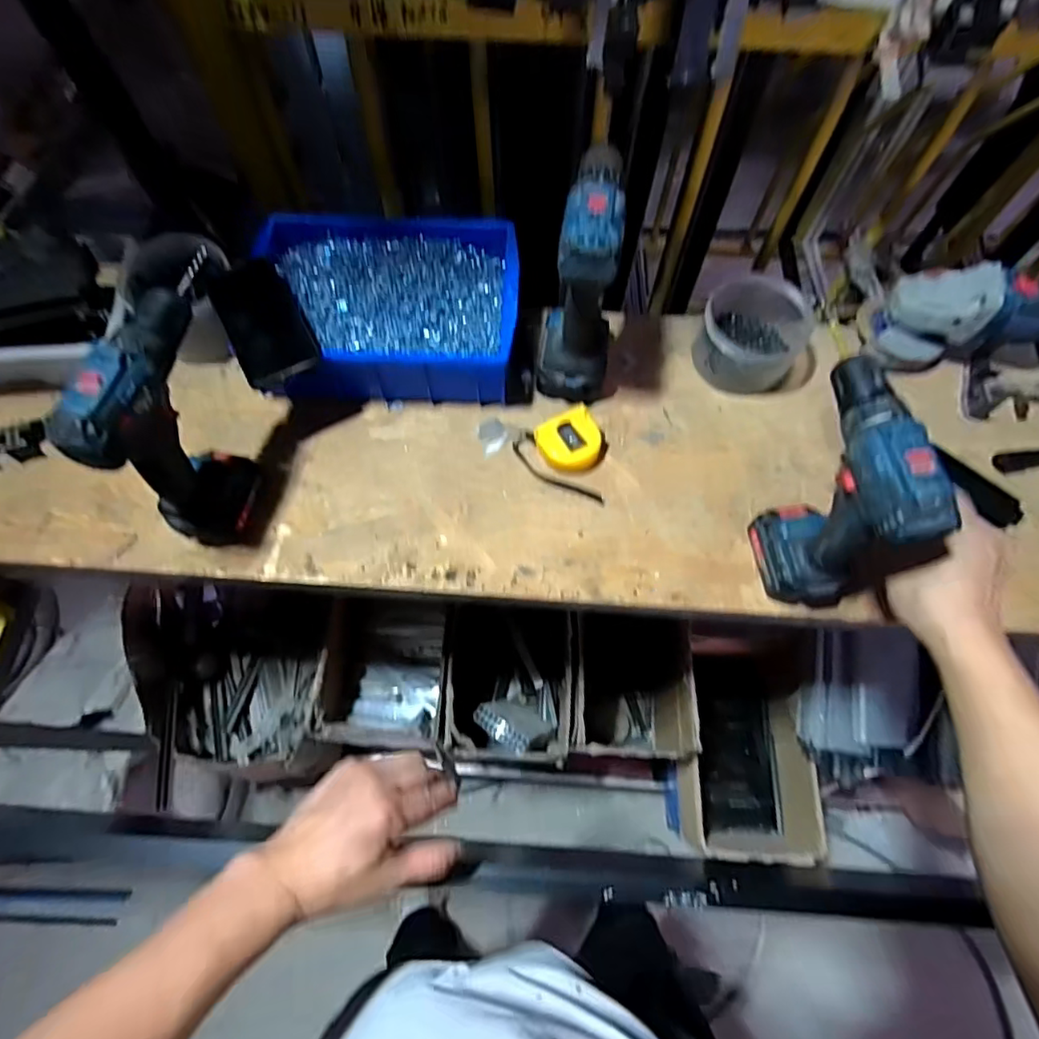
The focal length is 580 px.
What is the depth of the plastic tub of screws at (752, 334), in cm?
67.6
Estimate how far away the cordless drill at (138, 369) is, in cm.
53.5
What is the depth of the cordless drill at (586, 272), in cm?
59.3
